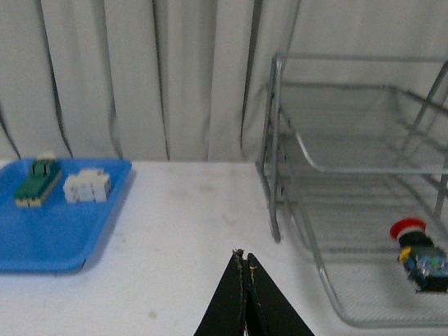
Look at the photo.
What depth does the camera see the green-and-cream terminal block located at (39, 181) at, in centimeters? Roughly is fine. 61 centimeters
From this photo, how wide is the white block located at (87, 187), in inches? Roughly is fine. 3 inches
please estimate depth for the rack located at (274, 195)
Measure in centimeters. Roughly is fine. 52 centimeters
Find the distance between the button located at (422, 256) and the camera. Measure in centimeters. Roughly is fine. 32 centimeters
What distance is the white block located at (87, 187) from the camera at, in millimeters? 580 millimeters
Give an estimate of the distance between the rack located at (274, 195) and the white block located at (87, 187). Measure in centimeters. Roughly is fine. 32 centimeters
